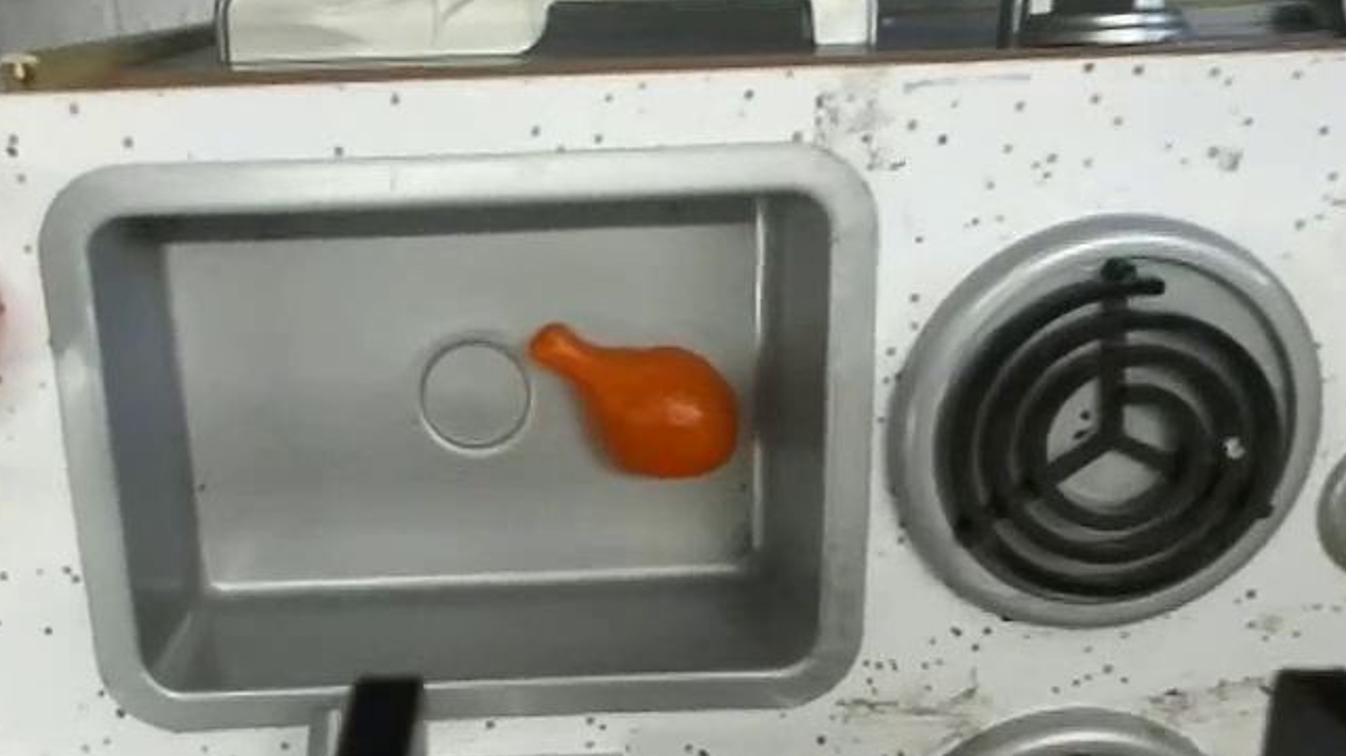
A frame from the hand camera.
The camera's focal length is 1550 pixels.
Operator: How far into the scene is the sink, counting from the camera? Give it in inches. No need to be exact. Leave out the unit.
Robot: 22
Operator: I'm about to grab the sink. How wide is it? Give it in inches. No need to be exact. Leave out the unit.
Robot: 7
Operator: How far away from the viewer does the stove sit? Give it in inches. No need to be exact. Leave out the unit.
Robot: 18
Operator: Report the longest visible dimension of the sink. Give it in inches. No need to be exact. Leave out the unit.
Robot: 10
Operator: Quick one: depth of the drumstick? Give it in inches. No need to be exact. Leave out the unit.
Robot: 20
